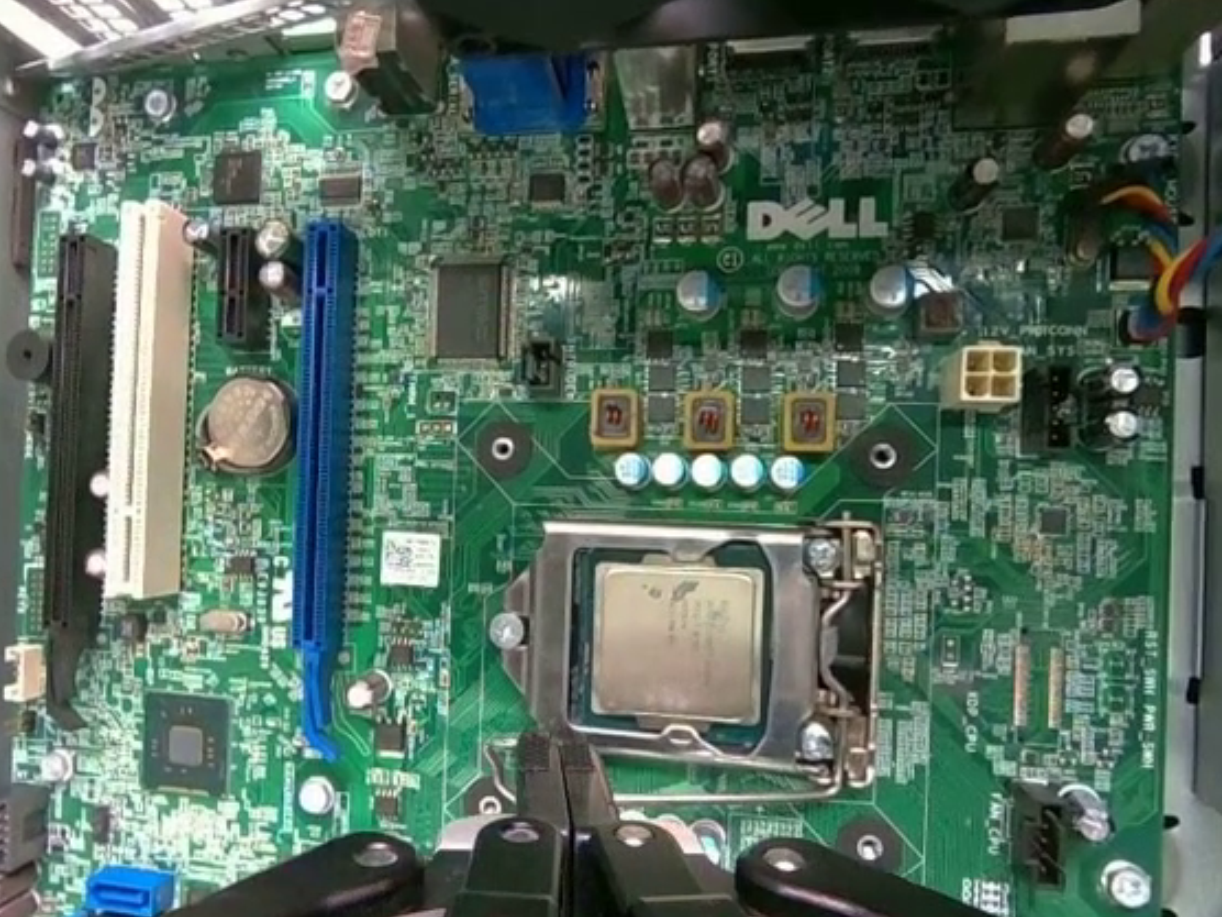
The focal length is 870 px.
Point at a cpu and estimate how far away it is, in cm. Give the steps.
Pixel: (680, 641)
Edges: (594, 640), (761, 645)
Apparent span = sqrt((761 - 594)**2 + (645 - 640)**2) = 167 px
Real span ~ 3.2 cm
Depth = focal length * real span / apparent span = 870 * 3.2 / 167 = 16.7 cm
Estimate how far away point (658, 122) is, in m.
0.17
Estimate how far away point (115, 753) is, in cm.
20.4
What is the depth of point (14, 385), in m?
0.21
